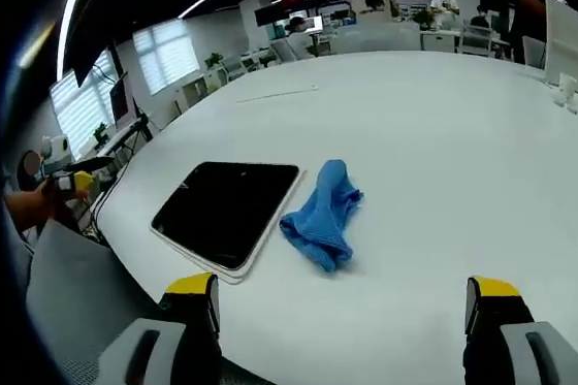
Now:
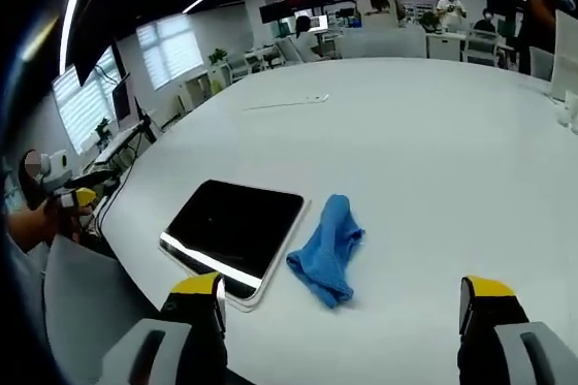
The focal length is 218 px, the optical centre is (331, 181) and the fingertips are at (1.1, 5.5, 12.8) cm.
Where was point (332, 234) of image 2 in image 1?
[328, 194]
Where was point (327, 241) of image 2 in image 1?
[323, 200]
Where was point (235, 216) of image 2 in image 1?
[229, 190]
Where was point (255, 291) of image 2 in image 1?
[245, 259]
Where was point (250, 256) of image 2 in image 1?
[242, 226]
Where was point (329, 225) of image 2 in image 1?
[325, 186]
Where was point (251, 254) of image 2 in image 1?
[243, 223]
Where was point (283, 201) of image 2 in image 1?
[278, 173]
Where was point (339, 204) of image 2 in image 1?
[335, 168]
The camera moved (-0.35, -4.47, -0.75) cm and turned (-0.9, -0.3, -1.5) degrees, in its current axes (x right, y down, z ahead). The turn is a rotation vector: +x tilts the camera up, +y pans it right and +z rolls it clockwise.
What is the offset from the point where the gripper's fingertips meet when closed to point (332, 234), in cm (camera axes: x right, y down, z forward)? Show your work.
Match in image 1: (328, 194)
Lens distortion: small
Corrected for the turn = (328, 194) rotated by (0.9, 0.3, 1.5) degrees = (329, 190)
Parallax in y = 190 - 234 = -44 px
Pixels from centre = 190 - 181 = 9 px
Depth = (focal length * move down - pixels from centre * move ahead) / parallax = (218 * (-4.47) - 9 * (-0.75)) / (-44) = (-974.46 - (-6.75)) / (-44) = -967.71 / (-44) = 22.0 cm
Right of the camera = (x - centre x) * depth / focal length = (332 - 331) * 22.0 / 218 = 0.1 cm
Down from the camera = (y - centre y) * depth / focal length = (234 - 181) * 22.0 / 218 = 5.3 cm
Offset = (right, down, depth) - fingertips = (0.1, 5.3, 22.0) - (1.1, 5.5, 12.8) = (-1.0, -0.2, 9.2) cm
Between the fingers? no
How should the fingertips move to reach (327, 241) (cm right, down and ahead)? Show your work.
Match in image 1: (323, 200)
Lens distortion: small
Corrected for the turn = (323, 200) rotated by (0.9, 0.3, 1.5) degrees = (324, 196)
Parallax in y = 196 - 241 = -45 px
Pixels from centre = 196 - 181 = 15 px
Depth = (focal length * move down - pixels from centre * move ahead) / parallax = (218 * (-4.47) - 15 * (-0.75)) / (-45) = (-974.46 - (-11.25)) / (-45) = -963.21 / (-45) = 21.4 cm
Right of the camera = (x - centre x) * depth / focal length = (327 - 331) * 21.4 / 218 = -0.4 cm
Down from the camera = (y - centre y) * depth / focal length = (241 - 181) * 21.4 / 218 = 5.9 cm
Offset = (right, down, depth) - fingertips = (-0.4, 5.9, 21.4) - (1.1, 5.5, 12.8) = (-1.5, 0.4, 8.6) cm
Between the fingers? no
